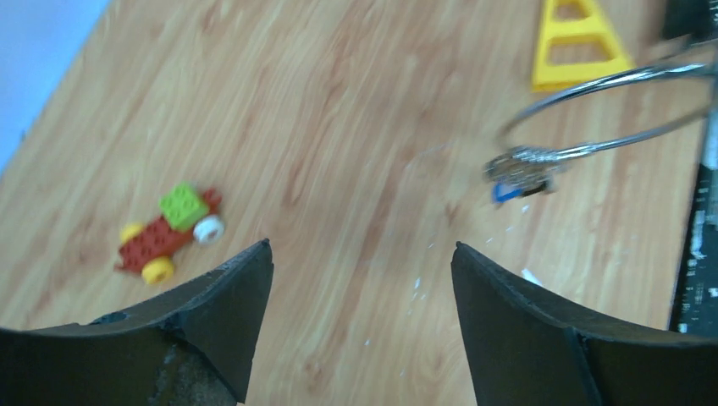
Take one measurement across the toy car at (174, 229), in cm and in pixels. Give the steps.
Real size ≈ 11.3 cm
Endpoints: (123, 270), (220, 195)
Size in the image = sqrt((220 - 123)^2 + (270 - 195)^2) = 123 px
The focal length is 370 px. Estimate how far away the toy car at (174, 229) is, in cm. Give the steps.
Depth = focal length * real size / size in the image = 370 * 11.3 / 123 = 34.0 cm
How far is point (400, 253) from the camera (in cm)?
35.0
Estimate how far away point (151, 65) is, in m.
0.44
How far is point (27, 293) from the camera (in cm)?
38.1
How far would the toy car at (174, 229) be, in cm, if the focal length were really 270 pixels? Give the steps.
Depth = focal length * real size / size in the image = 270 * 11.3 / 123 = 24.8 cm
